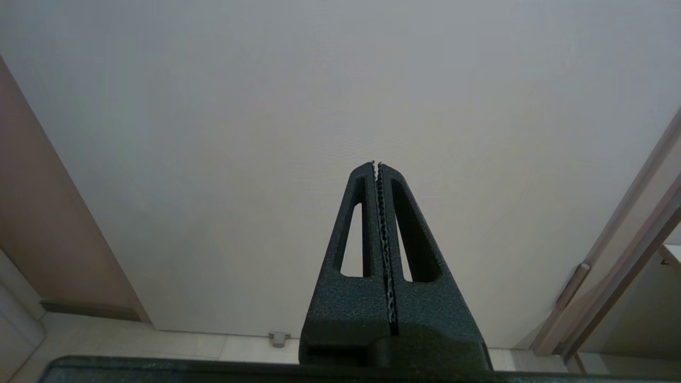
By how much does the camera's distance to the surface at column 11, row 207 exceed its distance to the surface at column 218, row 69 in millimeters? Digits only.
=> 251
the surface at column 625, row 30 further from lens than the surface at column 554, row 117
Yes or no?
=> no
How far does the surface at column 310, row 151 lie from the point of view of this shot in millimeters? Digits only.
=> 511
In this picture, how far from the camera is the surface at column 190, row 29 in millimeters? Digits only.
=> 415
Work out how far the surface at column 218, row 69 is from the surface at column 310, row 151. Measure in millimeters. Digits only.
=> 166
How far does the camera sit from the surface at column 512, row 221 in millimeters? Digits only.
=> 562
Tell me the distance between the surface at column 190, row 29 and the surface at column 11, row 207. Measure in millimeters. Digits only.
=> 621
